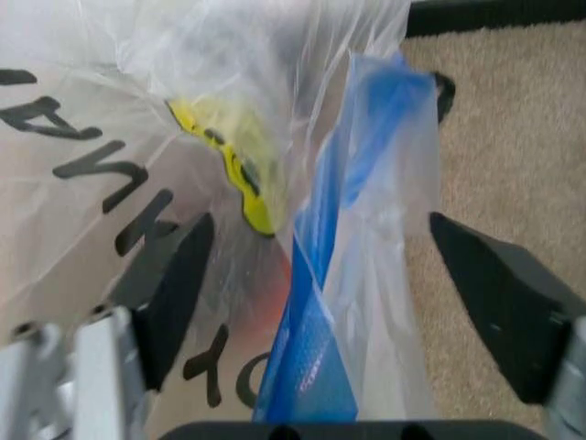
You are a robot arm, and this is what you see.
**What's the z-distance of pixel (x=416, y=47) from the camera?
(A) 48 cm
(B) 26 cm
(C) 14 cm
(D) 7 cm**
A

**What's the z-distance of pixel (x=524, y=142) from the camera?
(A) 88 cm
(B) 40 cm**
B

**What's the z-distance of pixel (x=431, y=275) from the camera?
(A) 15 cm
(B) 24 cm
(C) 39 cm**
C

